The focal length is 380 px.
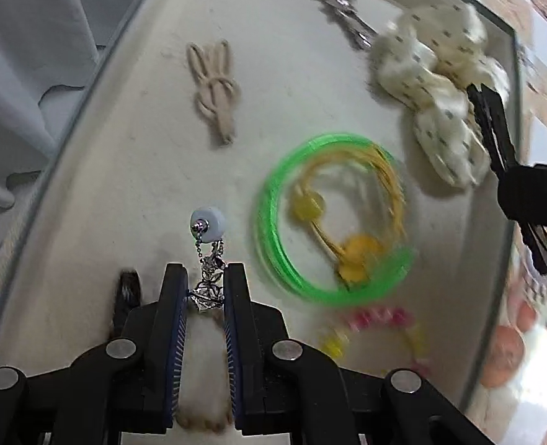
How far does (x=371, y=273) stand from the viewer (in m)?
0.173

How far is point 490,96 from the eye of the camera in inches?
5.21

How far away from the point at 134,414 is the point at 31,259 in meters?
0.094

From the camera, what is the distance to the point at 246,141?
174 millimetres

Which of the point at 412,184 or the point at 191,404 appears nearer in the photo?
the point at 191,404

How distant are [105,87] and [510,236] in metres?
0.207

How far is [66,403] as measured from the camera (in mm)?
61

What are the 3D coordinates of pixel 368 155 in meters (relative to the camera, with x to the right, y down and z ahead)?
(0.044, -0.029, 0.170)

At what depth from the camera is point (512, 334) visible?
8.33 inches

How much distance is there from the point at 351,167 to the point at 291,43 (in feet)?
0.237

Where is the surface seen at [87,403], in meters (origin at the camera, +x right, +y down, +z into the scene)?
(-0.034, 0.036, 0.061)

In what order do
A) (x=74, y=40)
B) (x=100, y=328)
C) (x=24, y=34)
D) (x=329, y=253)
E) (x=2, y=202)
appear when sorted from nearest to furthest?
(x=100, y=328)
(x=329, y=253)
(x=24, y=34)
(x=74, y=40)
(x=2, y=202)

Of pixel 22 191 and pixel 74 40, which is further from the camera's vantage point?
pixel 22 191

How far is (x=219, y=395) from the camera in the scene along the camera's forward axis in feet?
0.526

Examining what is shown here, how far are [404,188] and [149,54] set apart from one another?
14.6 cm

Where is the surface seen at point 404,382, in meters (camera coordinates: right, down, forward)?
(0.030, 0.035, 0.076)

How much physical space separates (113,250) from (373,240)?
0.389ft

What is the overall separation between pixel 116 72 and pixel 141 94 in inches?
0.76

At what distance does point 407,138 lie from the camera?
0.196 meters

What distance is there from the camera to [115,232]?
0.157m

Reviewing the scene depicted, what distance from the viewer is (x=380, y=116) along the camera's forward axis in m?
0.193

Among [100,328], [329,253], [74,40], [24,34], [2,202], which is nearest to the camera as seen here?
[100,328]

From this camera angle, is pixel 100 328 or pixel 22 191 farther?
pixel 22 191
